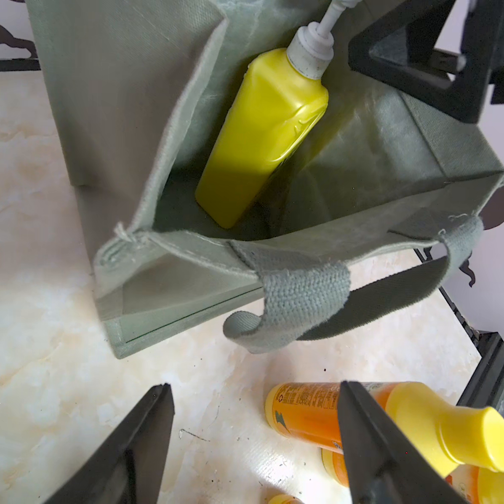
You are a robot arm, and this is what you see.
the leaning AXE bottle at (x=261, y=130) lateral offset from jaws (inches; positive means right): 0.3
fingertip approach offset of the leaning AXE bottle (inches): 8.5
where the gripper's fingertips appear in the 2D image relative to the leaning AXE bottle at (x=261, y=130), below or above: below
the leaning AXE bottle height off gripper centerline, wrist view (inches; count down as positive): -2.2
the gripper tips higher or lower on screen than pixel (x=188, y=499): higher
